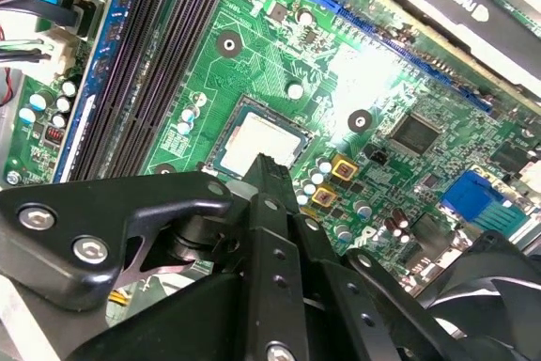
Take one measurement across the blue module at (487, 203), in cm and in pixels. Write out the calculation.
True size: about 2.0 cm
Endpoints: (471, 222), (498, 192)
Size in the image = sqrt((498 - 471)^2 + (222 - 192)^2) = 40 px
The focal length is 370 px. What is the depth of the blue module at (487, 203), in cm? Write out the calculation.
Depth = focal length * true size / size in the image = 370 * 2.0 / 40 = 18.5 cm
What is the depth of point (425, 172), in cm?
20.2
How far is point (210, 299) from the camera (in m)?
0.078
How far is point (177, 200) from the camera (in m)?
0.100
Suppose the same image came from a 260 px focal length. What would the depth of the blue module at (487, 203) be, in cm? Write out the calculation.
Depth = focal length * true size / size in the image = 260 * 2.0 / 40 = 13.0 cm
